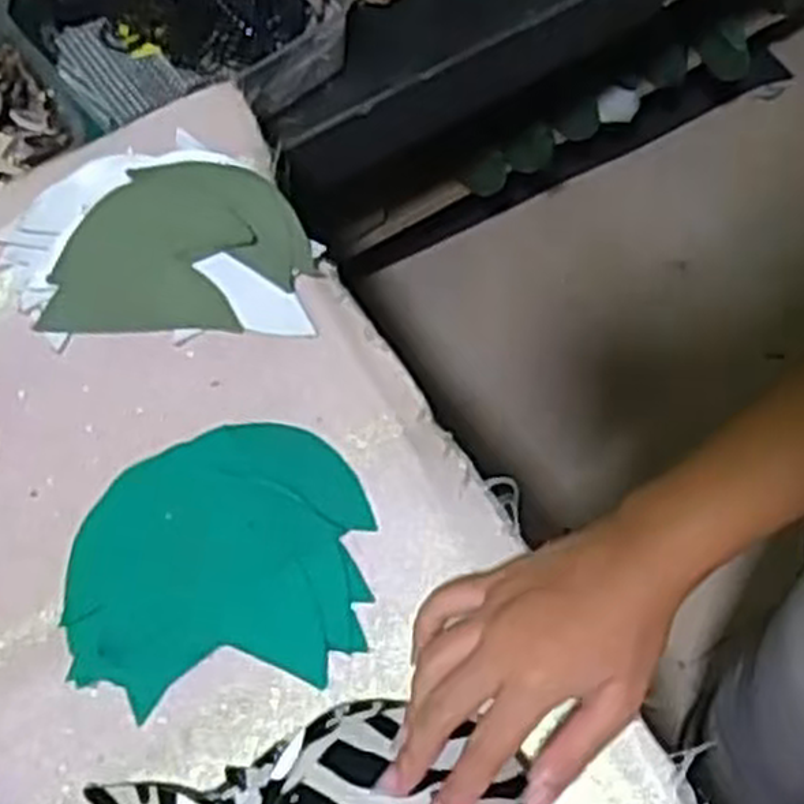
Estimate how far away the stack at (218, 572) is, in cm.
50.2
